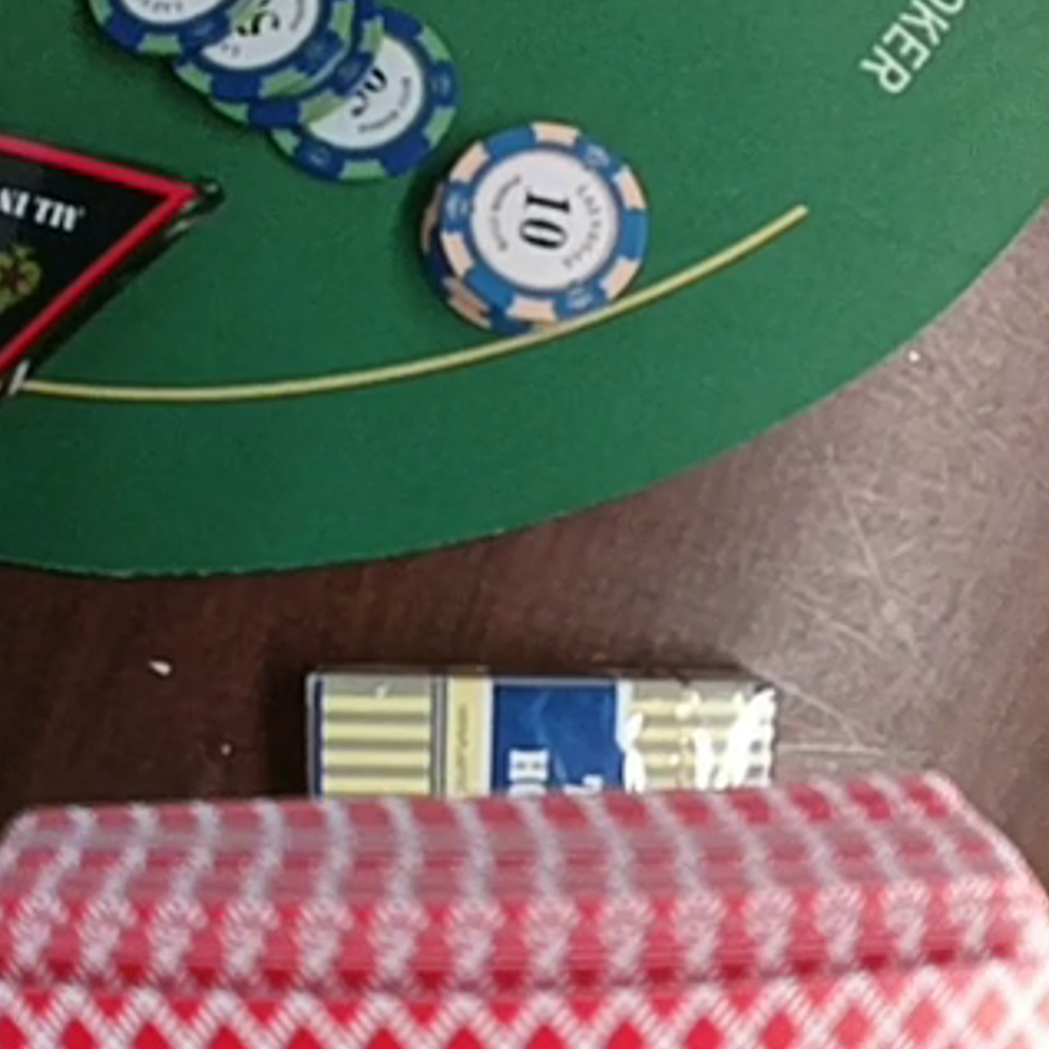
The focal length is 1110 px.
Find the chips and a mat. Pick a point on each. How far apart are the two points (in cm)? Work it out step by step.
Chips: at (537, 223), depth ≈ 20.1 cm
Mat: at (795, 325), depth ≈ 22.2 cm
Difference across the image ≈ 5.7 cm
Depth difference = 22.2 - 20.1 = 2.1 cm
Total distance = √(difference across the image² + depth difference²) = √(5.7² + 2.1²) = 6.1 cm
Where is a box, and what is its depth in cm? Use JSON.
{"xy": [547, 729], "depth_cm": 21.0}
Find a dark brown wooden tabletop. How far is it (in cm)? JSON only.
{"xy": [862, 590], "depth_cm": 23.3}
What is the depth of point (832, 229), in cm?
22.0
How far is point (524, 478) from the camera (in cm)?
22.1
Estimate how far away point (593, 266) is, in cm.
20.3
